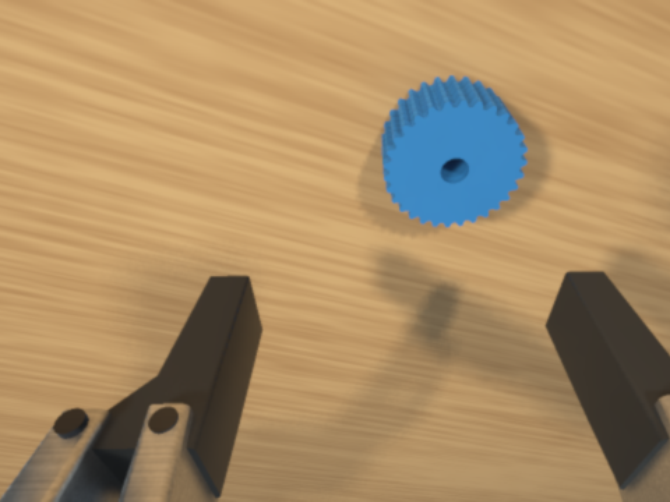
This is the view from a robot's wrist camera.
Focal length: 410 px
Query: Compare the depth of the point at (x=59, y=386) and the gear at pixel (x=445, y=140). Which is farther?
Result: The point at (x=59, y=386)
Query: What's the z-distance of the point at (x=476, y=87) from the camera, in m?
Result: 0.114 m
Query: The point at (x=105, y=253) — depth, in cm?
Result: 16.9 cm
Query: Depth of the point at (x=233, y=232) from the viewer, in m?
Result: 0.159 m
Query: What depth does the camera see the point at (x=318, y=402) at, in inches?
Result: 9.3 in
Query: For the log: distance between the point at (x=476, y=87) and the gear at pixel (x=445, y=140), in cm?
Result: 2.0 cm
